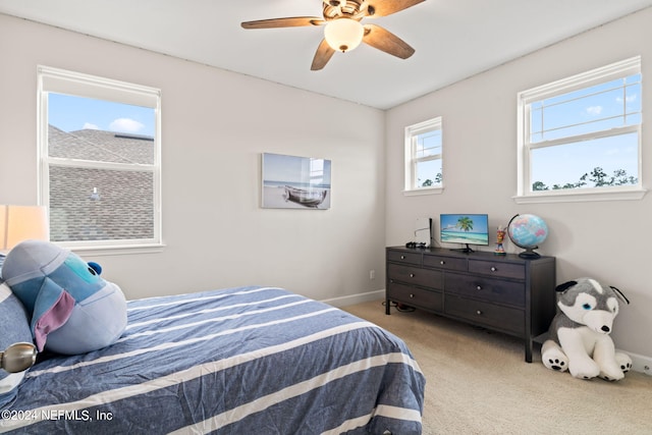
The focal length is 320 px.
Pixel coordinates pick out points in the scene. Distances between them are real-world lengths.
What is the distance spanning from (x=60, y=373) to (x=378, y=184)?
4000 millimetres

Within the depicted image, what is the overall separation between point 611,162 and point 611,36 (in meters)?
1.00

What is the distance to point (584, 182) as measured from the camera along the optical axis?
278cm

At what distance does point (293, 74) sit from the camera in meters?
3.49

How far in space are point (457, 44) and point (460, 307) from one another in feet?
7.89

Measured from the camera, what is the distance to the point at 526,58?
3064mm

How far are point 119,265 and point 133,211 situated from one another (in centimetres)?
50

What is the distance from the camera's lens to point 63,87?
267cm

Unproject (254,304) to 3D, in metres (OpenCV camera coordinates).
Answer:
(-0.43, 0.52, 1.94)

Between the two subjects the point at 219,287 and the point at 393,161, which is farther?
the point at 393,161

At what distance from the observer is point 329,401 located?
4.58 feet

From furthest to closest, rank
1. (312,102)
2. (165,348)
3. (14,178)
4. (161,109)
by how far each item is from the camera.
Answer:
(312,102) → (161,109) → (14,178) → (165,348)

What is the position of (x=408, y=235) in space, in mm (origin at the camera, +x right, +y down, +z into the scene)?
(1089, 244, 4281)

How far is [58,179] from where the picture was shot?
106 inches

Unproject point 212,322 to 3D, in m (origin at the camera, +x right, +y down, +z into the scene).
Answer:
(-0.57, 0.53, 1.62)

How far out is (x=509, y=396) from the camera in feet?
6.85

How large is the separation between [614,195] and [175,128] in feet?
12.5

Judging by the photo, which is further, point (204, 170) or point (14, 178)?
point (204, 170)

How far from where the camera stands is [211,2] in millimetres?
2316

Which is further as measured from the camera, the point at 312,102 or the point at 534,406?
the point at 312,102

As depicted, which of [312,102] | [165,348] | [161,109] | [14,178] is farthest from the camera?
[312,102]

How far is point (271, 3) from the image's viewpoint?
2.32 metres

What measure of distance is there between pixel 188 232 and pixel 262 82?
1.83m
